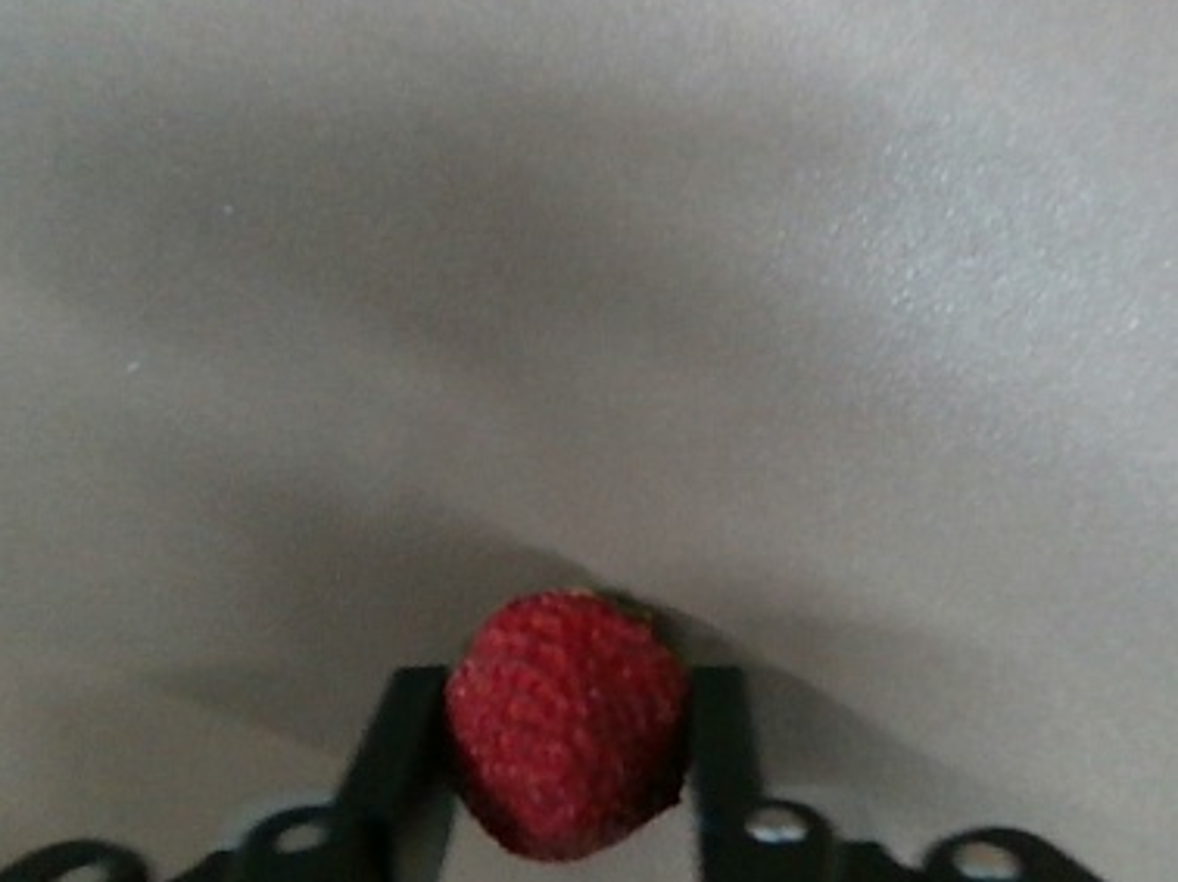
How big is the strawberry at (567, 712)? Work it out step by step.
Real size: about 3.0 cm
Edge pixels: (567, 593), (567, 858)
Size in the image = 858 - 593 = 265 px
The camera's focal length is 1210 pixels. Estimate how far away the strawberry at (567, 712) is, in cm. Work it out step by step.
Distance = focal length * real size / size in the image = 1210 * 3.0 / 265 = 13.7 cm
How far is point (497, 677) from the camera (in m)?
0.141
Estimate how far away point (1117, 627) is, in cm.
15.5
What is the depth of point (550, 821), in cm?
13.7
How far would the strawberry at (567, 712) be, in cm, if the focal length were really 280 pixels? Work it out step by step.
Distance = focal length * real size / size in the image = 280 * 3.0 / 265 = 3.2 cm
